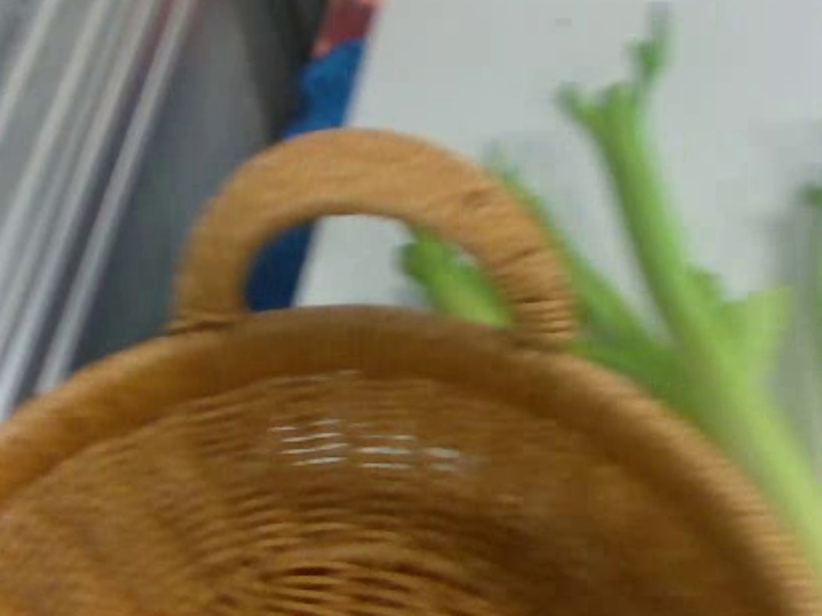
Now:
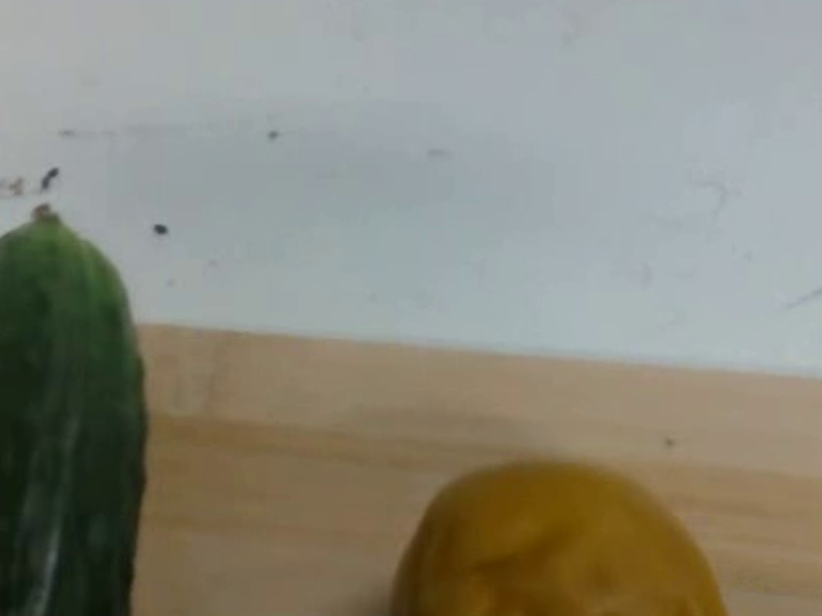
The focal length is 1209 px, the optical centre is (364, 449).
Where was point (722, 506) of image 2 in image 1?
out of view
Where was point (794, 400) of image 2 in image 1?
out of view
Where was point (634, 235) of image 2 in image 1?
out of view
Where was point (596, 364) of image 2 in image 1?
out of view
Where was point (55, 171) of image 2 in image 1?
out of view
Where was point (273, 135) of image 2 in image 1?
out of view
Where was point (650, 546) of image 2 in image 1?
out of view
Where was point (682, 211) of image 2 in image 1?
out of view
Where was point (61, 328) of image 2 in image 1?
out of view
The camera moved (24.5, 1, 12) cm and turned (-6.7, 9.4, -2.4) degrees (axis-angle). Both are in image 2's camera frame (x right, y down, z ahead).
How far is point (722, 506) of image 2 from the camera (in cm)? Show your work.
Match in image 1: out of view, so can't triangulate
Depth ≈ 23.9 cm
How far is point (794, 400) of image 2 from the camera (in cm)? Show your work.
Match in image 1: out of view, so can't triangulate
Depth ≈ 24.8 cm
